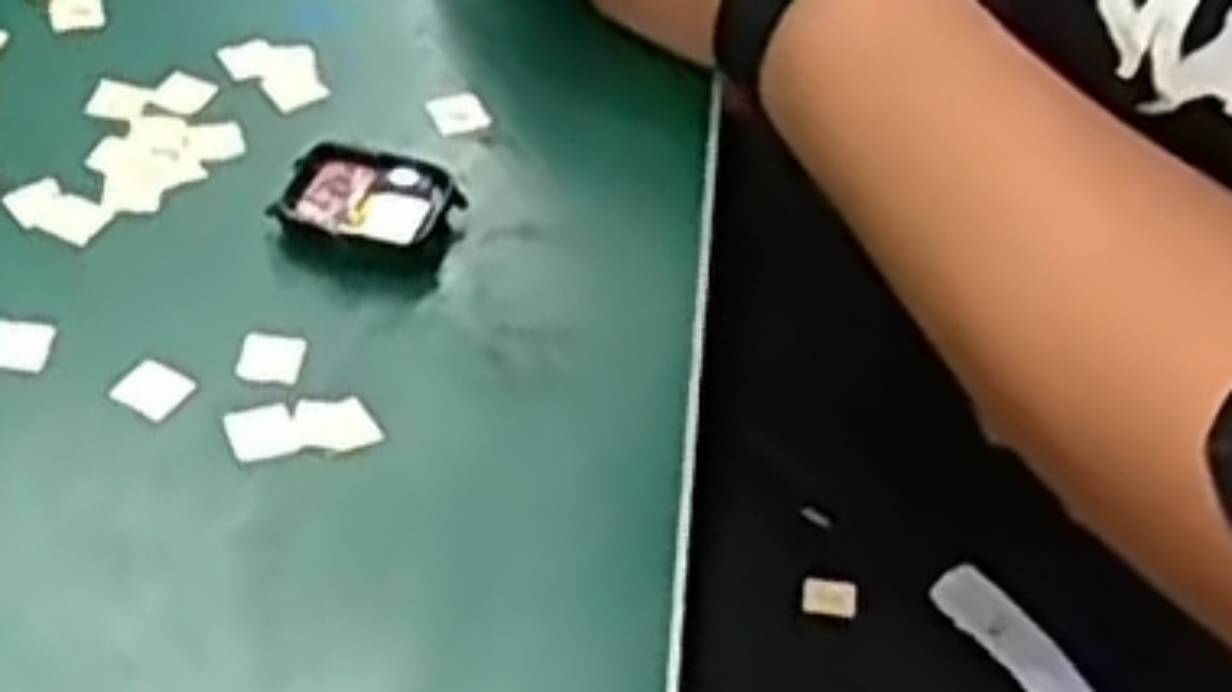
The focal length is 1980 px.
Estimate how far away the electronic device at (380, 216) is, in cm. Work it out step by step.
Edge pixels: (275, 201), (456, 233)
True size ≈ 5.0 cm
Size in the image = √((456 - 275)² + (233 - 201)²) = 184 px
Distance from the camera = focal length × true size / size in the image = 1980 × 5.0 / 184 = 53.8 cm
